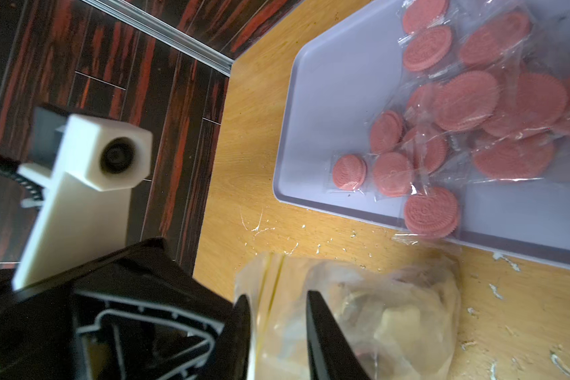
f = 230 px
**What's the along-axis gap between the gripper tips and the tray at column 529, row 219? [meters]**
0.072 meters

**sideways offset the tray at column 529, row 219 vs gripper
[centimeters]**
right by 18.5 centimeters

